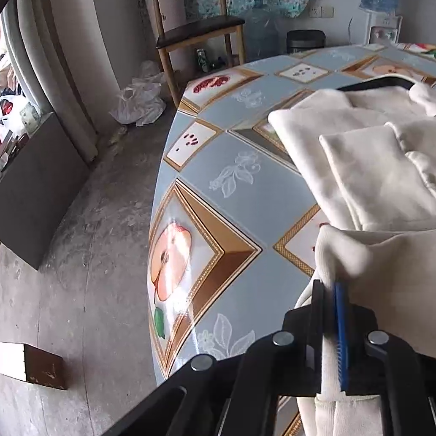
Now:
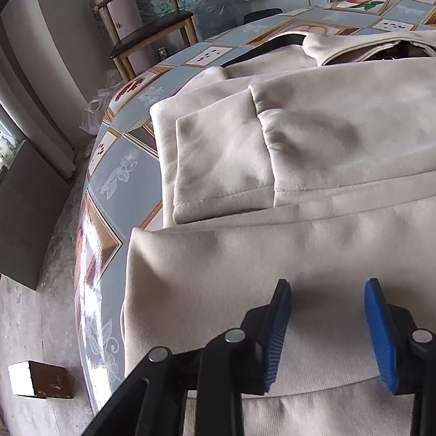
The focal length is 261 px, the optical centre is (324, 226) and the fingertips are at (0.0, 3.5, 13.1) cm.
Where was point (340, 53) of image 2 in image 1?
out of view
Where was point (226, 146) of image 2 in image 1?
[386, 175]
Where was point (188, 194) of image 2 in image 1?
[376, 214]
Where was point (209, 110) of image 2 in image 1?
[354, 136]
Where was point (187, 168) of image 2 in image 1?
[353, 187]
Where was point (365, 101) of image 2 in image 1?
out of view
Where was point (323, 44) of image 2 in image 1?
[430, 95]
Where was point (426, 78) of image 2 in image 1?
out of view
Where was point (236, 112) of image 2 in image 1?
[384, 145]
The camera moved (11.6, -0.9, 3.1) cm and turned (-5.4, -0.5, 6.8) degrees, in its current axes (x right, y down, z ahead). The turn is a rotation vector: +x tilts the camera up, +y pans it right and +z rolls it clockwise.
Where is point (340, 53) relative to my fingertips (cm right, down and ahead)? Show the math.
Match in image 1: out of view, so can't triangulate
Depth by eye ≈ 21.7 cm
Right of the camera ≈ 1.6 cm
Down from the camera ≈ -17.1 cm
Offset = (right, down, depth) - fingertips = (1.6, -17.1, 21.7) - (0.0, 3.5, 13.1) = (1.6, -20.6, 8.6) cm
Between the fingers? no
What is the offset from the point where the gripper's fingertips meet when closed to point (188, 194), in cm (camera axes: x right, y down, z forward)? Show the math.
Match in image 1: (376, 214)
Lens distortion: too large to triangulate
Depth by eye ≈ 14.2 cm
Right of the camera ≈ -8.3 cm
Down from the camera ≈ -2.0 cm
Offset = (right, down, depth) - fingertips = (-8.3, -2.0, 14.2) - (0.0, 3.5, 13.1) = (-8.3, -5.5, 1.1) cm
Between the fingers? no
